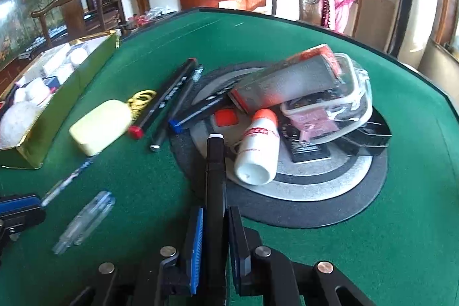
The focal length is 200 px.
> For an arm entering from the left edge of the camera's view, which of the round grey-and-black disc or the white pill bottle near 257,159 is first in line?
the white pill bottle
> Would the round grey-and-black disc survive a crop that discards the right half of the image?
no
